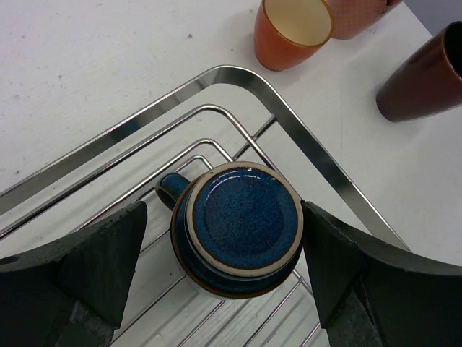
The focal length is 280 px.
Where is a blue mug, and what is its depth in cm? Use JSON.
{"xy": [236, 227], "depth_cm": 11.3}
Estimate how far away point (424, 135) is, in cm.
31.1
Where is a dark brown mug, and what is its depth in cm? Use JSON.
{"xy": [424, 88], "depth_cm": 24.2}
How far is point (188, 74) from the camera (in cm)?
24.6
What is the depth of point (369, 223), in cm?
13.7
